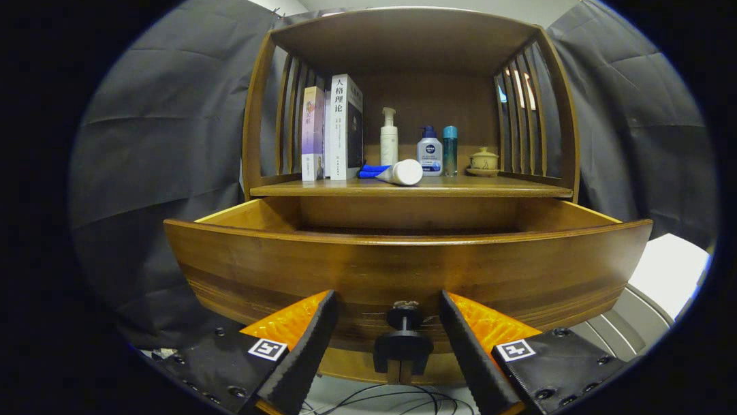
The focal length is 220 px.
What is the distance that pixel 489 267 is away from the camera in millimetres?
129

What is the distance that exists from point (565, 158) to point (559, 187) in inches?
2.26

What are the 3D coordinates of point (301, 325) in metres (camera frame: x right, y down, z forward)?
(-0.038, 0.071, 0.100)

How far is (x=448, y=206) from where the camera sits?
42.2 centimetres

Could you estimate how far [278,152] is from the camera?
439mm

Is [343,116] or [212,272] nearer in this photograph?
[212,272]

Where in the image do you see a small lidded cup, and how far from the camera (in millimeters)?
[484,161], 471 millimeters

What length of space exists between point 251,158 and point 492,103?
2.119 feet

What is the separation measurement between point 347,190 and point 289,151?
256mm

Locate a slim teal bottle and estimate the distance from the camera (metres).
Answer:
(451, 151), 0.496 metres

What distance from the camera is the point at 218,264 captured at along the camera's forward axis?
0.558 feet

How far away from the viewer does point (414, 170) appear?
29.6 centimetres

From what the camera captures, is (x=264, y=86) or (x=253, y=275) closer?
(x=253, y=275)

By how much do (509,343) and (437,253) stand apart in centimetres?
7.9

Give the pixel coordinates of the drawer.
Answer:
[404, 265]

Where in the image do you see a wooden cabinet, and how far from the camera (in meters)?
(410,41), 0.367 meters

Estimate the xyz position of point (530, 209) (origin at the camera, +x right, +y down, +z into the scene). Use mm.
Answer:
(302, 5, 341)

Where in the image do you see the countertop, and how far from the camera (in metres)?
[526,187], 0.286 metres

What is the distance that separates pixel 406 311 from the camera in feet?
0.438

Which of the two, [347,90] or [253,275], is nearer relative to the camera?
[253,275]

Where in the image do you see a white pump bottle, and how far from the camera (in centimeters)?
[388, 137], 51.5 centimeters

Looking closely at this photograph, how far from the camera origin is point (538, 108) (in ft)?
0.974

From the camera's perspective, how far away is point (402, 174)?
0.967ft
